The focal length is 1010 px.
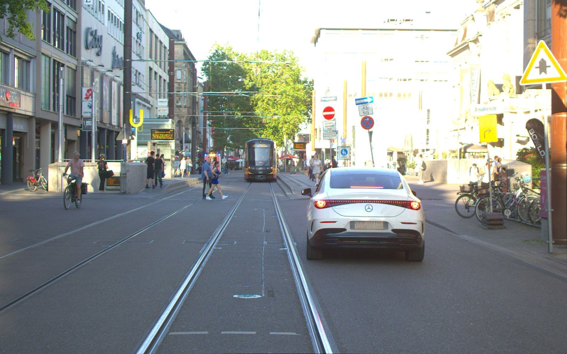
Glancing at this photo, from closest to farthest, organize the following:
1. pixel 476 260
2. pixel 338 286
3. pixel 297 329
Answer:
1. pixel 297 329
2. pixel 338 286
3. pixel 476 260

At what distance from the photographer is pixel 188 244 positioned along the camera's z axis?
18784 millimetres

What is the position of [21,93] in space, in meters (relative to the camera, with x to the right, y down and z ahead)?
(-13.61, -4.19, 53.02)

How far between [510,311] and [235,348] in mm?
3621

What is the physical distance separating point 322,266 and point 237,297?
386 cm

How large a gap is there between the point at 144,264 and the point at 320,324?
221 inches

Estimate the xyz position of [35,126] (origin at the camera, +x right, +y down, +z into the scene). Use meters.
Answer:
(-14.28, -2.71, 58.84)

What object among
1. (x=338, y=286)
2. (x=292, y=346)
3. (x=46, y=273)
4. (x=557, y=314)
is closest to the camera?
(x=292, y=346)

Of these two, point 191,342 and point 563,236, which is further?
point 563,236

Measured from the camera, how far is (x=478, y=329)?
956cm

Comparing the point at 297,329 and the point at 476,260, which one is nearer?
the point at 297,329

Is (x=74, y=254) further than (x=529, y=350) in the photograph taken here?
Yes

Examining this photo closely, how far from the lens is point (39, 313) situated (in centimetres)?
1035

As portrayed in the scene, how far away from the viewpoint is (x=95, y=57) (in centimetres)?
7656

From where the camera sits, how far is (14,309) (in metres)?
10.7

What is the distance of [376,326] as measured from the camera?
966 cm

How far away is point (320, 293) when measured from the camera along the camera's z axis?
39.1ft

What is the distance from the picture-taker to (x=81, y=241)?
19384 millimetres

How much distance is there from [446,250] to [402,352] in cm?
1019

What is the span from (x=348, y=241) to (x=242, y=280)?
6.70ft

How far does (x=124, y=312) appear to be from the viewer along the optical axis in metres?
10.3

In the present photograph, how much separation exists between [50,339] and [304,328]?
230cm

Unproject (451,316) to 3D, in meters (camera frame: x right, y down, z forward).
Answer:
(1.74, 1.46, 10.33)
